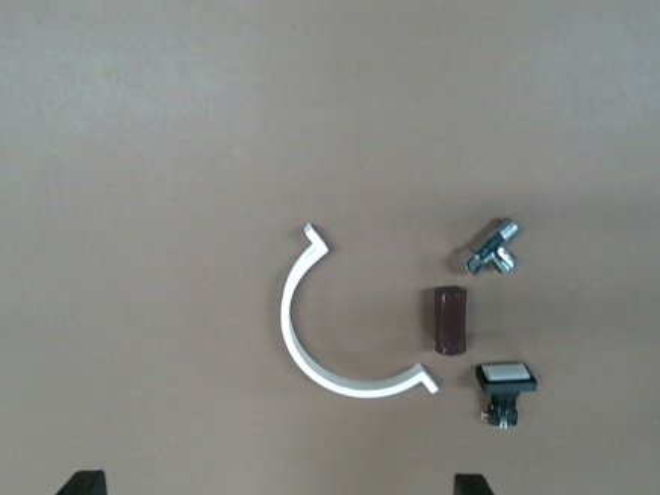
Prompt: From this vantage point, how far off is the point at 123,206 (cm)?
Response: 54 cm

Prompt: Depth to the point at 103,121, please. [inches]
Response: 21 in

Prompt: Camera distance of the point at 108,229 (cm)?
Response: 54 cm

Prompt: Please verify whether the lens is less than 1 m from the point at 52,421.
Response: yes

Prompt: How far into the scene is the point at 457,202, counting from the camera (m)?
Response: 0.55 m

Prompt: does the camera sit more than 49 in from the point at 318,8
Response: no

